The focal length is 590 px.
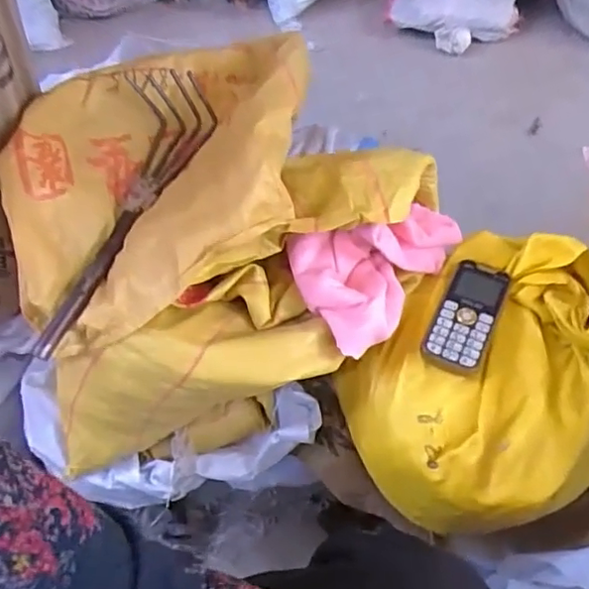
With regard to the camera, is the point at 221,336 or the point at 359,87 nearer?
the point at 221,336

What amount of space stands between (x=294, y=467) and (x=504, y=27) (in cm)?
154.4

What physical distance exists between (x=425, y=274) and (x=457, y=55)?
1.357m

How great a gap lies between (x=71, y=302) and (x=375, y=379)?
11.67 inches

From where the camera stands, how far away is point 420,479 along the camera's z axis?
1.788 feet

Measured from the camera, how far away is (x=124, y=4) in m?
1.642

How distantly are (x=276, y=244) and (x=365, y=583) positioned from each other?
31.3cm

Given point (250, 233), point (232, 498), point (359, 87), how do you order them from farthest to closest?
point (359, 87) > point (232, 498) > point (250, 233)

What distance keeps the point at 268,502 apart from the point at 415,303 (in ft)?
1.564

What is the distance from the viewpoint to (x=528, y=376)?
1.861 feet

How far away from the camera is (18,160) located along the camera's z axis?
0.553 m

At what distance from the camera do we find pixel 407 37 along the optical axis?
175.0 cm

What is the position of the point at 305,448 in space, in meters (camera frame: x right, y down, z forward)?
(0.013, 0.172, 0.658)

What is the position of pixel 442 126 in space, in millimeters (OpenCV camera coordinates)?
(421, -477, 1676)

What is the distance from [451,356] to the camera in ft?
1.810

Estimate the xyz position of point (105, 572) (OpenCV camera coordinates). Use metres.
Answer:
(-0.114, 0.168, 0.356)

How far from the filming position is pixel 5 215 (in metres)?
0.539

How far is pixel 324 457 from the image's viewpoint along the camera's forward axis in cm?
65.5

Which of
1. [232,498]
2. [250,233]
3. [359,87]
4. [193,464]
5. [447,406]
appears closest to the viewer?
[250,233]

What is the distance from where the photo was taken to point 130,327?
1.757 feet

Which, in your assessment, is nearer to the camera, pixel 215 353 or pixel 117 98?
pixel 215 353

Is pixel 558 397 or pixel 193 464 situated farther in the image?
pixel 193 464

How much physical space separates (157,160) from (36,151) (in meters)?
0.119
